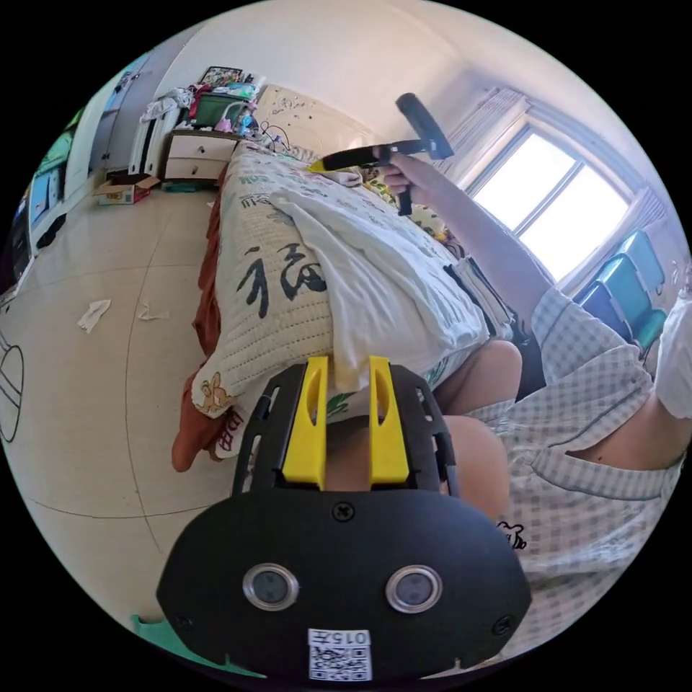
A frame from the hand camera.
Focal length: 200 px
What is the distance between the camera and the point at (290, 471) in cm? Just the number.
6.1
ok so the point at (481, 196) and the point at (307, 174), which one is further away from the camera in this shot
point at (481, 196)
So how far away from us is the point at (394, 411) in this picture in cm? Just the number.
8.4
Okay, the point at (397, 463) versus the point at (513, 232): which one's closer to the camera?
point at (397, 463)
